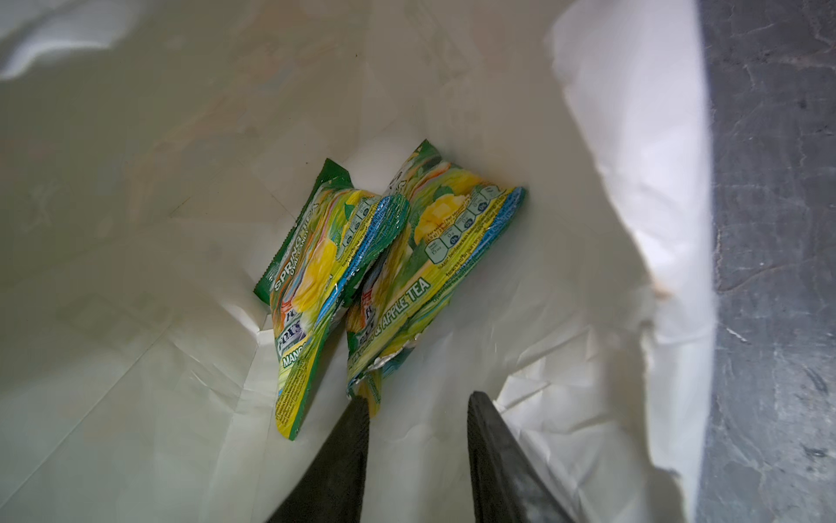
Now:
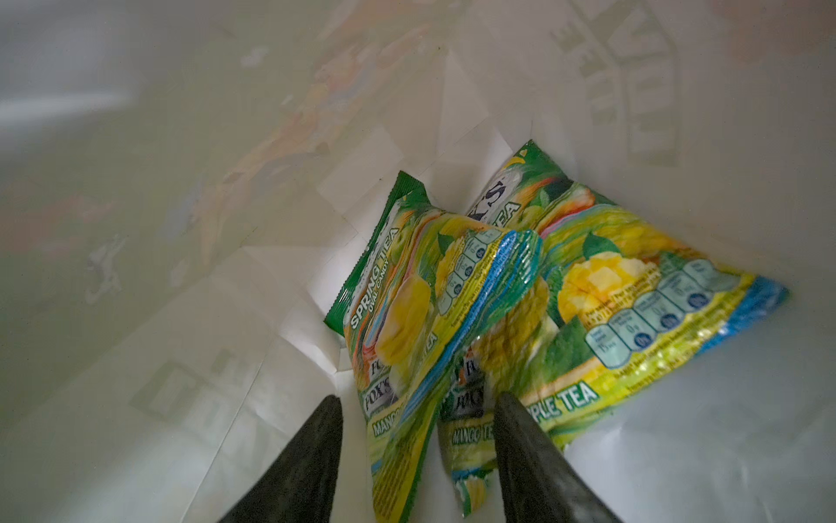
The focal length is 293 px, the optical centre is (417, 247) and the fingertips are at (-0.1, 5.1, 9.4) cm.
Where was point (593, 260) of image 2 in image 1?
[437, 201]
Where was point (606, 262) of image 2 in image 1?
[444, 200]
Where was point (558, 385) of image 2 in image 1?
[407, 286]
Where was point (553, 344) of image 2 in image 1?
[408, 262]
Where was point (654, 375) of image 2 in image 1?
[460, 261]
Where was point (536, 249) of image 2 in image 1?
[405, 205]
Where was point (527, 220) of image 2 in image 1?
[408, 188]
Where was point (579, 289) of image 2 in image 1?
[427, 221]
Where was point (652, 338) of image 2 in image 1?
[459, 237]
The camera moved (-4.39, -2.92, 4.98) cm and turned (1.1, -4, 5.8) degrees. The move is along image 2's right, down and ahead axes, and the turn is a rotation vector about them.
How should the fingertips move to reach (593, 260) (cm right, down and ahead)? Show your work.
In image 1: (437, 201)
Lens distortion: small
With the camera's turn undone = (437, 201) rotated by (-1.1, 4, -5.8) degrees = (453, 204)
Disparity in x = 453 - 593 = -140 px
Pixels from centre = 453 - 417 = 36 px
Depth = (focal length × move right - pixels from centre × move ahead) / disparity = (293 × (-4.39) - 36 × 4.98) / (-140) = (-1286.27 - 179.28) / (-140) = -1465.55 / (-140) = 10.5 cm
Right of the camera = (x - centre x) × depth / focal length = (593 - 417) × 10.5 / 293 = 6.3 cm
Down from the camera = (y - centre y) × depth / focal length = (260 - 247) × 10.5 / 293 = 0.5 cm
Offset = (right, down, depth) - fingertips = (6.3, 0.5, 10.5) - (-0.1, 5.1, 9.4) = (6.4, -4.6, 1.1) cm
Is that point where the fingertips would close? no
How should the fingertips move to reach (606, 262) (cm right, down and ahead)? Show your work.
In image 1: (444, 200)
Lens distortion: small
With the camera's turn undone = (444, 200) rotated by (-1.1, 4, -5.8) degrees = (460, 202)
Disparity in x = 460 - 606 = -146 px
Pixels from centre = 460 - 417 = 43 px
Depth = (focal length × move right - pixels from centre × move ahead) / disparity = (293 × (-4.39) - 43 × 4.98) / (-146) = (-1286.27 - 214.14) / (-146) = -1500.41 / (-146) = 10.3 cm
Right of the camera = (x - centre x) × depth / focal length = (606 - 417) × 10.3 / 293 = 6.6 cm
Down from the camera = (y - centre y) × depth / focal length = (262 - 247) × 10.3 / 293 = 0.5 cm
Offset = (right, down, depth) - fingertips = (6.6, 0.5, 10.3) - (-0.1, 5.1, 9.4) = (6.7, -4.6, 0.9) cm
Is that point where the fingertips would close? no
